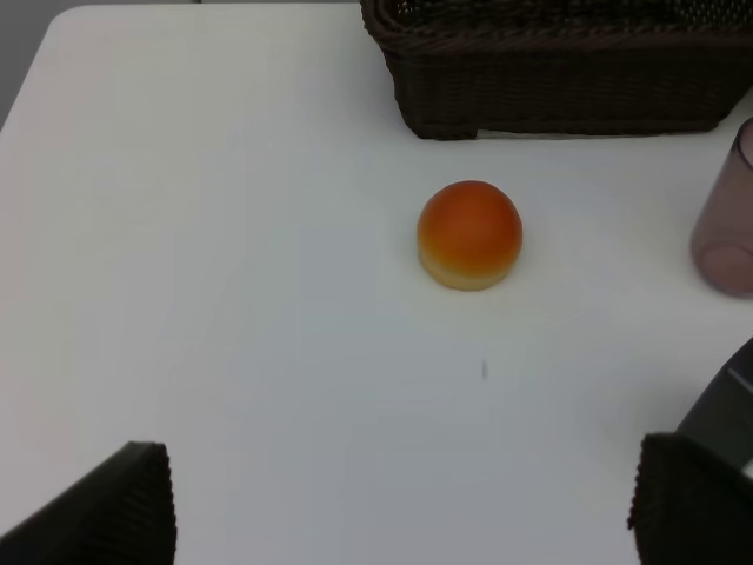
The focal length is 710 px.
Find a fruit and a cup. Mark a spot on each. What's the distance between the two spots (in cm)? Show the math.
Fruit: at (470, 233), depth ~ 42.3 cm
Cup: at (724, 225), depth ~ 41.2 cm
Difference across the image ~ 14.4 cm
Depth difference = 42.3 - 41.2 = 1.1 cm
Straight-line distance = sqrt(difference across the image**2 + depth difference**2) = sqrt(14.4**2 + 1.1**2) = 14.4 cm
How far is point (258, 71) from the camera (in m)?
0.57
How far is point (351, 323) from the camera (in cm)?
43.8
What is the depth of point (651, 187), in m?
0.50
